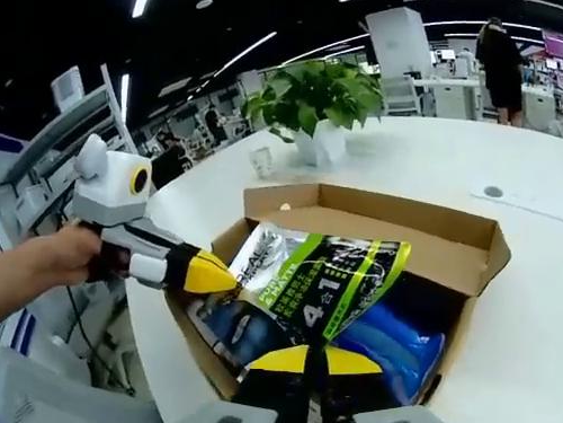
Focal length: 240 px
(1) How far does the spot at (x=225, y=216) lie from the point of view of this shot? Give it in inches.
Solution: The range from the camera to the spot at (x=225, y=216) is 23.8 in.
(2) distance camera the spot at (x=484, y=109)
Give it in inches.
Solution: Measured from the camera, the spot at (x=484, y=109) is 72.6 in away.
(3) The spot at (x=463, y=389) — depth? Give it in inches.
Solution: The spot at (x=463, y=389) lies at roughly 4.5 in from the camera.
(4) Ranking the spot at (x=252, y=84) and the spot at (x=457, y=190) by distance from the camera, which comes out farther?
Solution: Between the spot at (x=252, y=84) and the spot at (x=457, y=190), the greater distance from the camera belongs to the spot at (x=252, y=84).
